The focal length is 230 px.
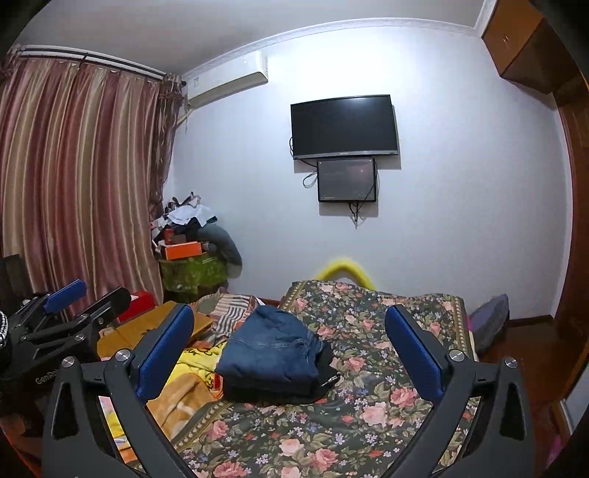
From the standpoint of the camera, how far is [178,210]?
1.66 meters

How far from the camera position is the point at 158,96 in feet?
5.38

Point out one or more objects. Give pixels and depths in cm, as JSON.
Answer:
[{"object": "floral bed cover", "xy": [368, 412], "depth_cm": 34.1}, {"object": "black garment", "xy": [276, 395], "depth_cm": 44.5}]

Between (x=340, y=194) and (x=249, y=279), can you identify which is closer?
(x=340, y=194)

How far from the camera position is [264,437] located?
323 millimetres

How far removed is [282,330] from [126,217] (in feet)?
5.53

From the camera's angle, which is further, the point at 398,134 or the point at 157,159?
the point at 157,159

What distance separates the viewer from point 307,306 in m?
0.80

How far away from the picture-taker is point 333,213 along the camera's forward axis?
5.128 feet

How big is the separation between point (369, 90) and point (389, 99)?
0.597 ft

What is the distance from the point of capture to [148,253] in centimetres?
166.1

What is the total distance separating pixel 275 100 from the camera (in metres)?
1.55

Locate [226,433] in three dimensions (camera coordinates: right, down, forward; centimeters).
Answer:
(-13.4, 41.9, 35.8)

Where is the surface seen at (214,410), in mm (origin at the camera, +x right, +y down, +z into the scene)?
(-180, 412, 429)

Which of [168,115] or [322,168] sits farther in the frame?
[168,115]

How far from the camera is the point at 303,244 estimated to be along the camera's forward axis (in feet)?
5.57

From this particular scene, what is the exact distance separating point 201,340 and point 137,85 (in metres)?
2.24

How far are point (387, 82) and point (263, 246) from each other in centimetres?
160.1
